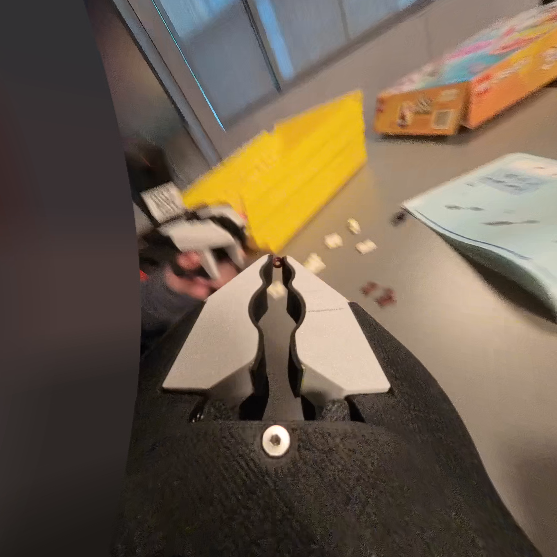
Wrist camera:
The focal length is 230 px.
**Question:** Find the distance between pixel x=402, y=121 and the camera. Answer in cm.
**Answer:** 40.2 cm

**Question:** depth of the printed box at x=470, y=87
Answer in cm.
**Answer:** 29.8 cm

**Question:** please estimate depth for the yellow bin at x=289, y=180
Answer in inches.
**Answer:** 12.4 in

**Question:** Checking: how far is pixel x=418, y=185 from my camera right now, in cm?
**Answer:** 29.6 cm

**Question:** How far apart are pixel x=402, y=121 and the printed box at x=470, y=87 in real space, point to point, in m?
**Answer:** 0.112 m

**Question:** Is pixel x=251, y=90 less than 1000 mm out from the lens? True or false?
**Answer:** false

